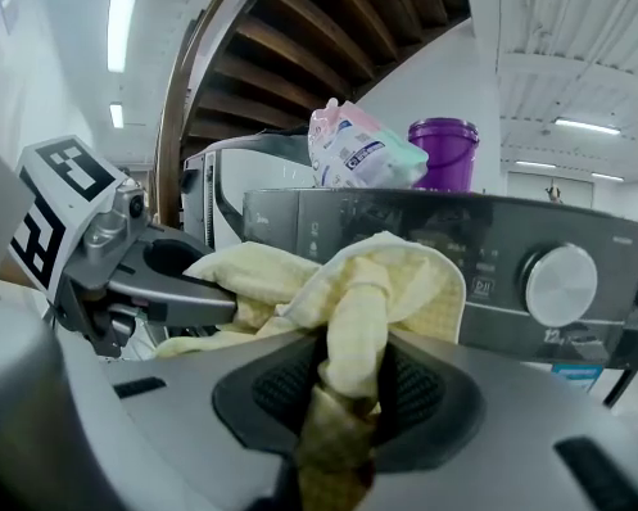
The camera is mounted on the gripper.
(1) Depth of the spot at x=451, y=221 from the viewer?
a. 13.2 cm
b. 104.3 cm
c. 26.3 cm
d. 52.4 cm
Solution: a
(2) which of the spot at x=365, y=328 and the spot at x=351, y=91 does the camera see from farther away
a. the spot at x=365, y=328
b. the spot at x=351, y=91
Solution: b
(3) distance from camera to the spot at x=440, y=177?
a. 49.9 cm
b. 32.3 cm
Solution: b
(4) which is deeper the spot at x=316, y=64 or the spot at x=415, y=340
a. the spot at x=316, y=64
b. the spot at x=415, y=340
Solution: a
